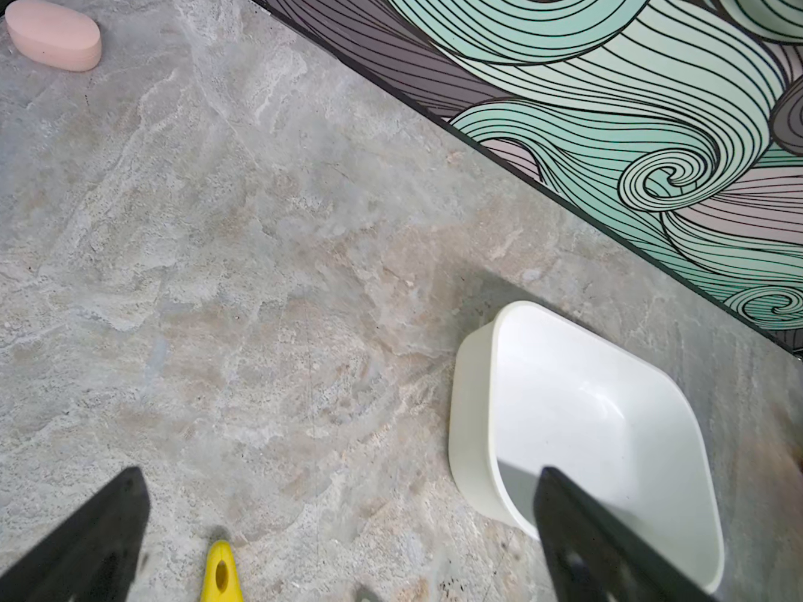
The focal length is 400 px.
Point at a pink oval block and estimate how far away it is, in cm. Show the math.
Location: (56, 35)
Opposite edges: (43, 63), (62, 7)
Apparent span = √((62 - 43)² + (63 - 7)²) = 59 px
Physical span ≈ 4.4 cm
Distance from the camera = focal length · physical span / apparent span = 400 · 4.4 / 59 = 29.8 cm
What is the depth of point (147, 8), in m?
0.380
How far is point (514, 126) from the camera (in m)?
0.524
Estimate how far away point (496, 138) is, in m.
0.543
